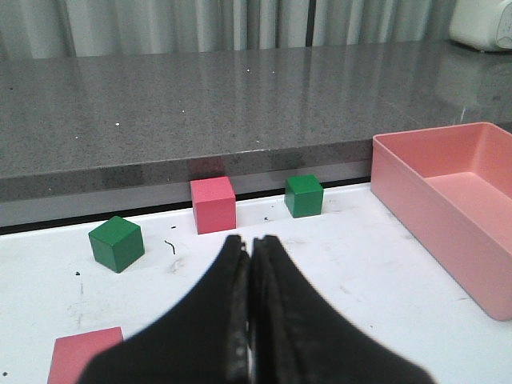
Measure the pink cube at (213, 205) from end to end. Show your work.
Real size ~ 8.0 cm
Edges: (210, 179), (217, 230)
Size in the image = sqrt((217 - 210)**2 + (230 - 179)**2) = 51 px
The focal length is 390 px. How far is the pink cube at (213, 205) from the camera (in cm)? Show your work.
Distance from the camera = focal length * real size / size in the image = 390 * 8.0 / 51 = 61.2 cm
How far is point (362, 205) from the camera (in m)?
0.658
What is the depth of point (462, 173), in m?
0.754
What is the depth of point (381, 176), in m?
0.650
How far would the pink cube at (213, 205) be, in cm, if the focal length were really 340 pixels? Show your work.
Distance from the camera = focal length * real size / size in the image = 340 * 8.0 / 51 = 53.3 cm
